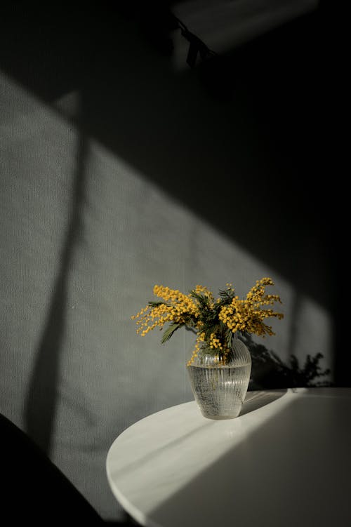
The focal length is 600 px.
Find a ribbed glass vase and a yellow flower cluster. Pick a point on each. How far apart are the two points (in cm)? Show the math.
Ribbed glass vase: pixel (221, 382), depth: about 140.5 cm
Yellow flower cluster: pixel (217, 311), depth: about 145.0 cm
Difference across the image: about 16.3 cm
Depth difference = 145.0 - 140.5 = 4.5 cm
Straight-line distance = sqrt(difference across the image^2 + depth difference^2) = sqrt(16.3^2 + 4.5^2) = 16.9 cm
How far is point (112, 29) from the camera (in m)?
1.70
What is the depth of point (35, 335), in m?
1.54
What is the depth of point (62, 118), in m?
1.61
